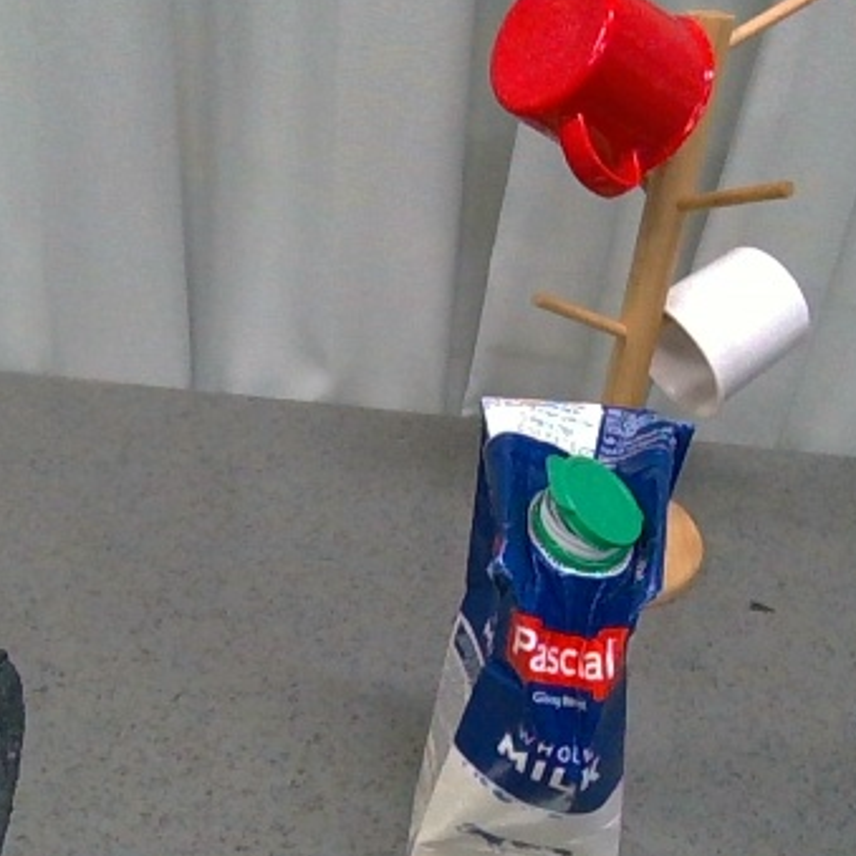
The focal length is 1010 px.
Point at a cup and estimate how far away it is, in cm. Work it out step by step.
Pixel: (738, 311)
Endpoints: (655, 383), (786, 271)
Size in pixels = √((786 − 655)² + (383 − 271)²) = 172 px
Actual size ≈ 8.8 cm
Depth = focal length × actual size ÷ size in pixels = 1010 × 8.8 ÷ 172 = 51.7 cm
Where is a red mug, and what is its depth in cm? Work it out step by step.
Pixel: (604, 71)
Endpoints: (543, 129), (661, 8)
Size in pixels = √((661 − 543)² + (129 − 8)²) = 169 px
Actual size ≈ 6.6 cm
Depth = focal length × actual size ÷ size in pixels = 1010 × 6.6 ÷ 169 = 39.4 cm
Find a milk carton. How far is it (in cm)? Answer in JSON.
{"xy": [521, 791], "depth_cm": 30.3}
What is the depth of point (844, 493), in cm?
67.2
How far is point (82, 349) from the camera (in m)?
0.730
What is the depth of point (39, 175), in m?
0.662
